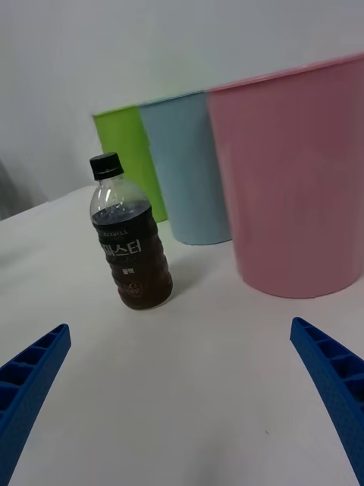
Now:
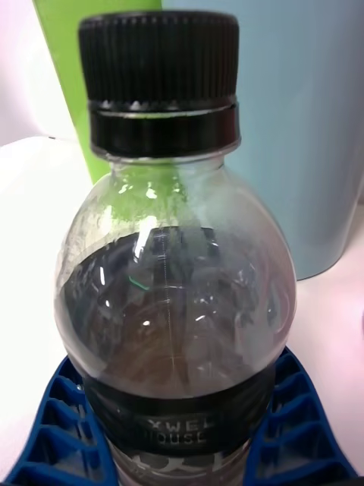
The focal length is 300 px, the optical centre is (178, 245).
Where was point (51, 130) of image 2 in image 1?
hidden
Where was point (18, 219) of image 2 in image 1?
[80, 229]
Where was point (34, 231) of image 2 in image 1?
[88, 234]
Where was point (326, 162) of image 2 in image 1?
[212, 180]
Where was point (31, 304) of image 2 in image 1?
[86, 262]
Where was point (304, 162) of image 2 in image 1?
[202, 181]
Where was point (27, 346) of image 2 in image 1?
[84, 275]
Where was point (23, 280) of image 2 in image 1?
[82, 254]
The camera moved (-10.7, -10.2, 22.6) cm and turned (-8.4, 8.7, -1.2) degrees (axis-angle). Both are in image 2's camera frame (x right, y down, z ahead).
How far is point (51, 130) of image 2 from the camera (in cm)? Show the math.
Match in image 1: hidden, so can't triangulate
Estimated depth ≈ 67.4 cm
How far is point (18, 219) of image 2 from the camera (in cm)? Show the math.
Match in image 1: (80, 229)
Lens distortion: small
With the camera's turn undone = (80, 229) rotated by (8.4, -8.7, 1.2) degrees = (25, 179)
Disparity in y = 179 − 219 = -40 px
Pixels from centre = 179 − 245 = -66 px
Depth = (focal length × move down − pixels from centre × move ahead) ÷ disparity = (300 × (-10.2) − (-66) × 22.6) ÷ (-40) = (-3060 − (-1491.6)) ÷ (-40) = -1568.4 ÷ (-40) = 39.2 cm
